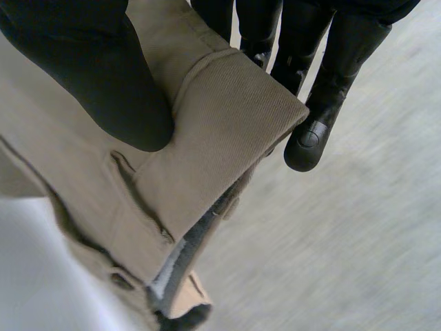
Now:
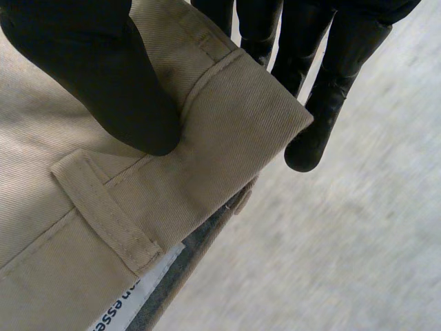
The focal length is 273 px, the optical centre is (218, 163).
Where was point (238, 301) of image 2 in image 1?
[211, 251]
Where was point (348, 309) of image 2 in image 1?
[335, 275]
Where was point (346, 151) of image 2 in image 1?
[360, 109]
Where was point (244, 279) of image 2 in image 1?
[223, 228]
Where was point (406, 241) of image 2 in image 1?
[409, 210]
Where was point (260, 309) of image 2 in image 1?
[236, 264]
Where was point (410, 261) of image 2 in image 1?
[409, 231]
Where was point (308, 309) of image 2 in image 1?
[291, 269]
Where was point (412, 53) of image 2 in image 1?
out of view
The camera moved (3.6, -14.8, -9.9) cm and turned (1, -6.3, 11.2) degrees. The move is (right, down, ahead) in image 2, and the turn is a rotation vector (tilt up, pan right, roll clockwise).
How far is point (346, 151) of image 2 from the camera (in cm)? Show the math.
Same point in image 1: (360, 109)
Lens distortion: small
Without the rotation = (360, 109) rotated by (-1, 6.3, -11.2) degrees = (386, 79)
Disparity in y = 79 - 151 = -72 px
Pixels from centre = 79 - 163 = -84 px
Depth = (focal length * move down - pixels from centre * move ahead) / disparity = (273 * (-14.8) - (-84) * (-9.9)) / (-72) = (-4040.4 - 831.6) / (-72) = -4872 / (-72) = 67.7 cm
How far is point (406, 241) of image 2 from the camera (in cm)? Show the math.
Same point in image 1: (409, 210)
Lens distortion: small
Without the rotation = (409, 210) rotated by (-1, 6.3, -11.2) degrees = (465, 175)
Disparity in y = 175 - 241 = -66 px
Pixels from centre = 175 - 163 = 12 px
Depth = (focal length * move down - pixels from centre * move ahead) / disparity = (273 * (-14.8) - 12 * (-9.9)) / (-66) = (-4040.4 - (-118.8)) / (-66) = -3921.6 / (-66) = 59.4 cm
